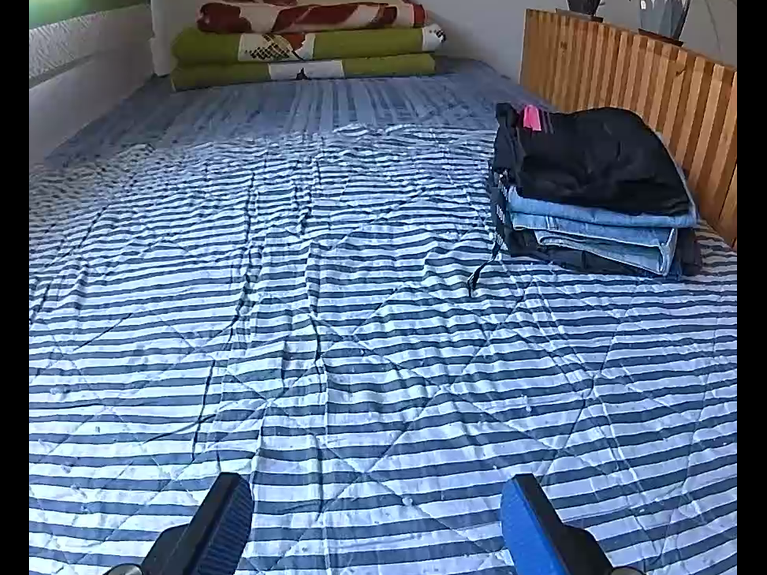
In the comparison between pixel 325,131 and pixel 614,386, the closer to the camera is pixel 614,386.
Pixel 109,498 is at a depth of 11.7in.
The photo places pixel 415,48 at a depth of 61.9in.
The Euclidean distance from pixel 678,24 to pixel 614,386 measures 46.2in.
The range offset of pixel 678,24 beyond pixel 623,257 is 18.0in.
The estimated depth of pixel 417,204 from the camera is 27.0in.
